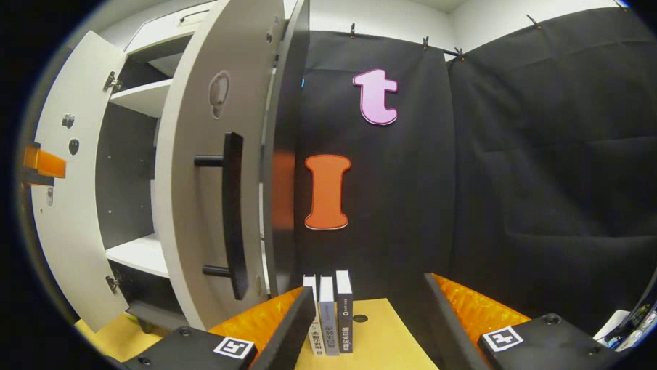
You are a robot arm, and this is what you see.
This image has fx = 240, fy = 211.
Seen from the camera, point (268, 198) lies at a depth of 0.378 m.
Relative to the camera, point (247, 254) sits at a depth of 0.309 m.
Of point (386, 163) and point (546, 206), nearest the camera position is point (546, 206).
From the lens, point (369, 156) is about 0.930 m away.
